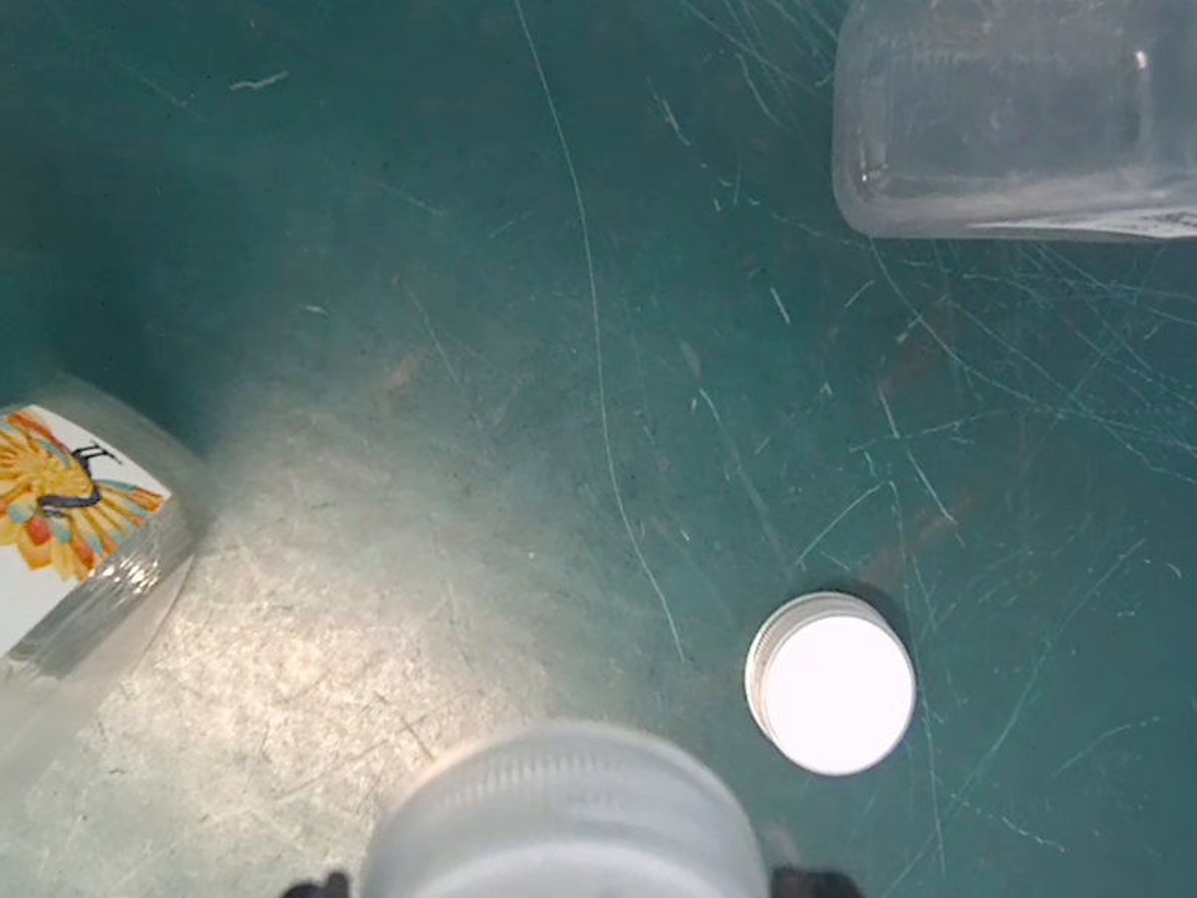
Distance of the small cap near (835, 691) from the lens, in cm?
That's 25.7 centimeters.
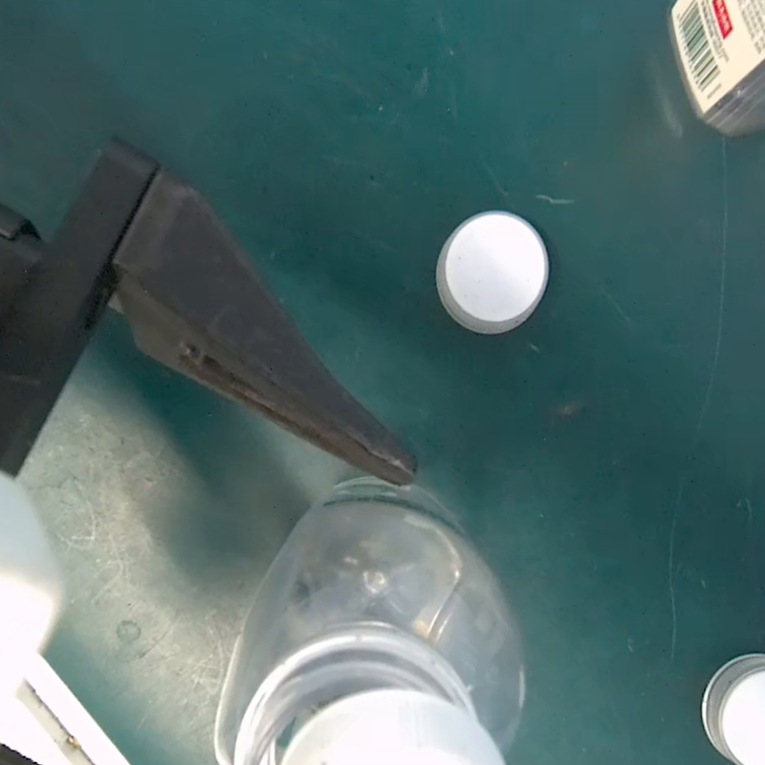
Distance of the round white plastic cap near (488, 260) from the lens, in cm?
That's 25.3 centimeters.
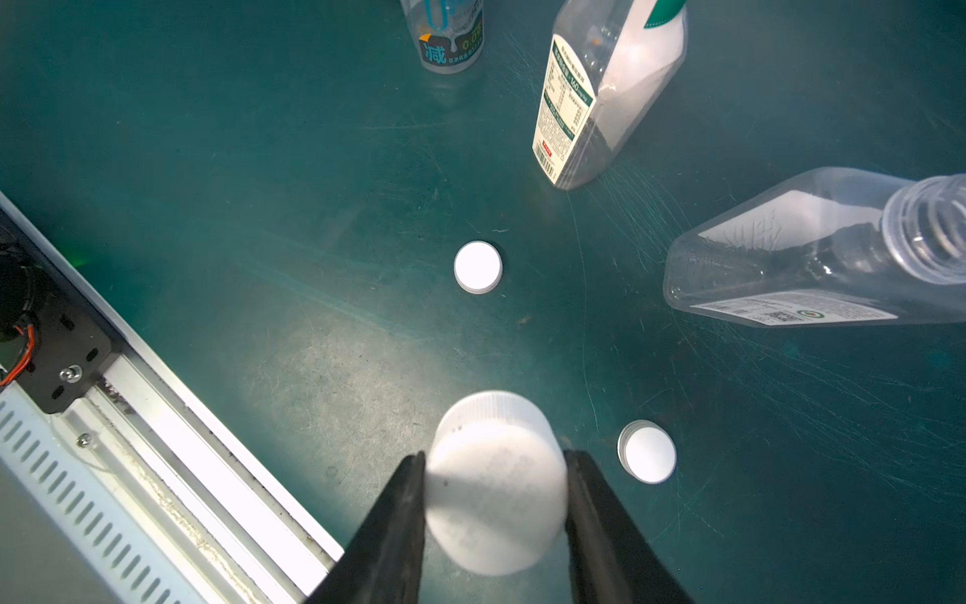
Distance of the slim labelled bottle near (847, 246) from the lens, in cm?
That's 15.6 centimeters.
